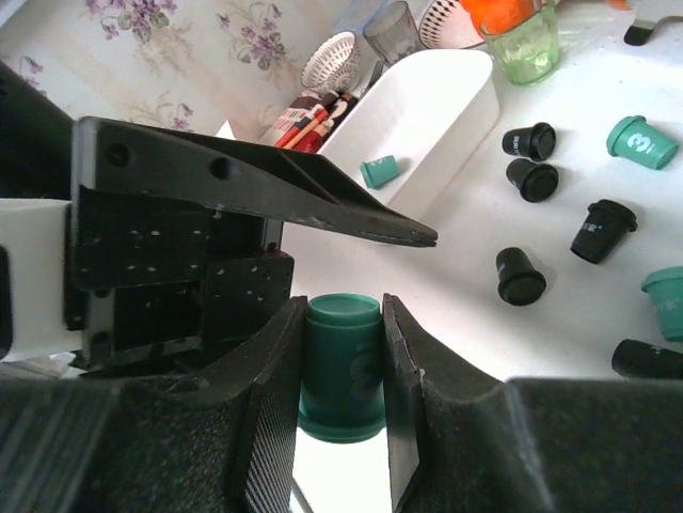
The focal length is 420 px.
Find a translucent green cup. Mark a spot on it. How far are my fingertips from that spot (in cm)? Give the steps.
Where the fingertips would meet: at (328, 309), depth ≈ 14.9 cm
Translucent green cup: at (525, 50), depth ≈ 43.0 cm
Ahead = object depth − fingertip depth = 43.0 − 14.9 = 28.1 cm
Right of the fingertips ≈ 19.3 cm
Down from the fingertips ≈ -23.3 cm
Total distance = √(ahead² + right² + down²) = √(28.1² + 19.3² + (-23.3)²) = 41.3 cm
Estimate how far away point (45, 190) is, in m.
0.183
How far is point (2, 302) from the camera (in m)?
0.144
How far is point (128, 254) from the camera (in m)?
0.158
